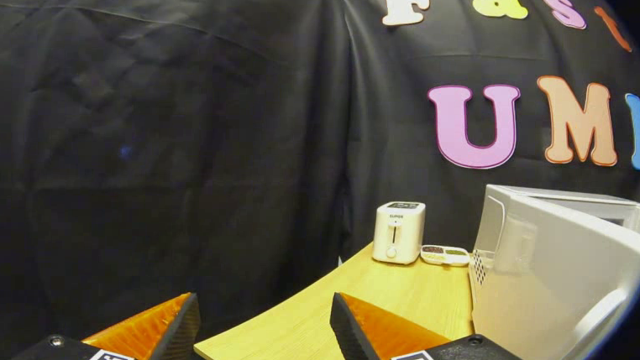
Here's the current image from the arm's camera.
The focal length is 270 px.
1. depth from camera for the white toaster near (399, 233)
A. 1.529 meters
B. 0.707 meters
B
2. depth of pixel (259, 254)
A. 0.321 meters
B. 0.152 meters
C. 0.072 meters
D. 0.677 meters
D
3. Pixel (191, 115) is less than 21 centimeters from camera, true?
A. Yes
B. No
B
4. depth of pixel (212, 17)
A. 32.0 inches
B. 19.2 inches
B
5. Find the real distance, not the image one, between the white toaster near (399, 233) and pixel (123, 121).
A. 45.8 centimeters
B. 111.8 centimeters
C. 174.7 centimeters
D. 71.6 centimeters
D
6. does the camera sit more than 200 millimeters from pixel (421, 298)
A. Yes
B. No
A
